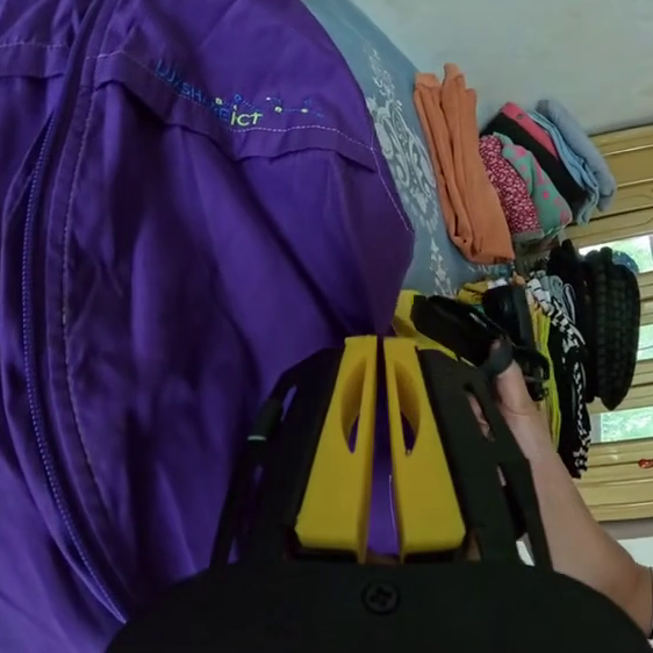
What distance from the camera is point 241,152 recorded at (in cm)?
20.1

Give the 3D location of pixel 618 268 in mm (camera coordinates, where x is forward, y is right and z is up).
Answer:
(619, 749, 169)

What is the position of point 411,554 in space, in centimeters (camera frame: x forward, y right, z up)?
(5.6, 1.6, -4.8)

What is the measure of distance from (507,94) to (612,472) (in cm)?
175.3

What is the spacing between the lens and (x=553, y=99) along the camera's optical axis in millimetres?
820

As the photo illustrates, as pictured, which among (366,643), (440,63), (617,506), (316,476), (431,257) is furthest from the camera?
(617,506)

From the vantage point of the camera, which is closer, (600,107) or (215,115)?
(215,115)

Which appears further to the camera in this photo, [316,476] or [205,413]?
[205,413]

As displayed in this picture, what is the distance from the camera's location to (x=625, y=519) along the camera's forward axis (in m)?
1.016

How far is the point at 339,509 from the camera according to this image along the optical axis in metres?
0.065

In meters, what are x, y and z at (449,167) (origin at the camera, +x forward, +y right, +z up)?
(0.565, 0.228, 0.315)

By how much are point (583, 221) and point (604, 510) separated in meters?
1.459

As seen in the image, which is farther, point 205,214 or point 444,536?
point 205,214

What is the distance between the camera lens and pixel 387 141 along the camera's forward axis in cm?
45.5

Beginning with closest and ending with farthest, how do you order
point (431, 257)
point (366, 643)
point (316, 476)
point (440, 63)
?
point (366, 643) < point (316, 476) < point (431, 257) < point (440, 63)

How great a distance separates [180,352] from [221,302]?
0.127ft

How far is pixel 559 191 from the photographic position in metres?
0.860

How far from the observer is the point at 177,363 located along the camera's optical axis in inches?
6.28

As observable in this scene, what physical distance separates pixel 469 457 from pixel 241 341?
0.148 meters

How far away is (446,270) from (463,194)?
0.575 ft

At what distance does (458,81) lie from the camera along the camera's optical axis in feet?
1.861

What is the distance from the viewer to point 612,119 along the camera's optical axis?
875 mm

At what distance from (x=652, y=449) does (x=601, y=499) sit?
38.0 centimetres
